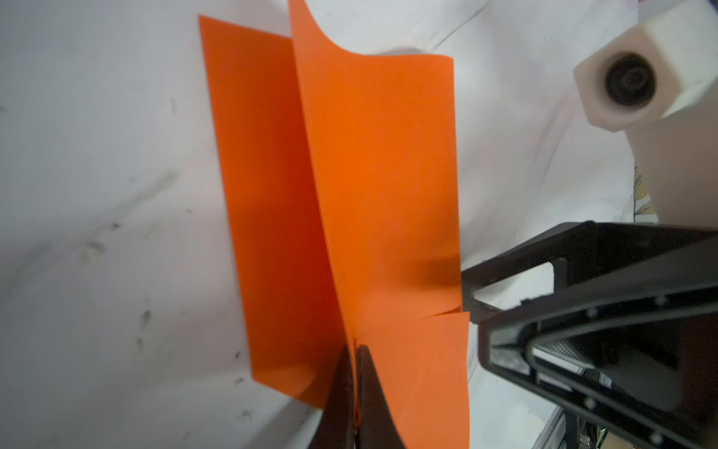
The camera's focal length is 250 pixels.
- Tell me the distance from the viewpoint to the point at (534, 31). Round it.
- The camera is 7 inches from the point at (534, 31).
- Depth reading at the paper plane at pixel (380, 186)? Round it.
- That's 4 inches.
- Looking at this photo, what's the depth of the point at (539, 141)? Round it.
- Depth: 8 inches.
